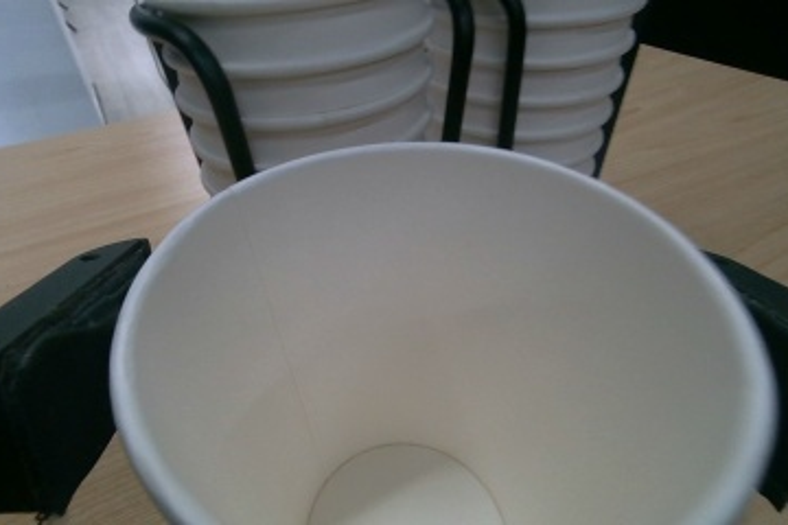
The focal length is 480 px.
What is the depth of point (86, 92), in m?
1.501
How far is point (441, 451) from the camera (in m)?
0.138
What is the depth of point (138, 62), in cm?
256.4
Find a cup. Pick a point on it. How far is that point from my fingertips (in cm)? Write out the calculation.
Where the fingertips would meet: at (407, 270), depth ≈ 11.2 cm
Cup: at (427, 362), depth ≈ 11.4 cm
Ahead = object depth − fingertip depth = 11.4 − 11.2 = 0.2 cm
Right of the fingertips ≈ 0.5 cm
Down from the fingertips ≈ 2.2 cm
Distance = √(ahead² + right² + down²) = √(0.2² + 0.5² + 2.2²) = 2.3 cm
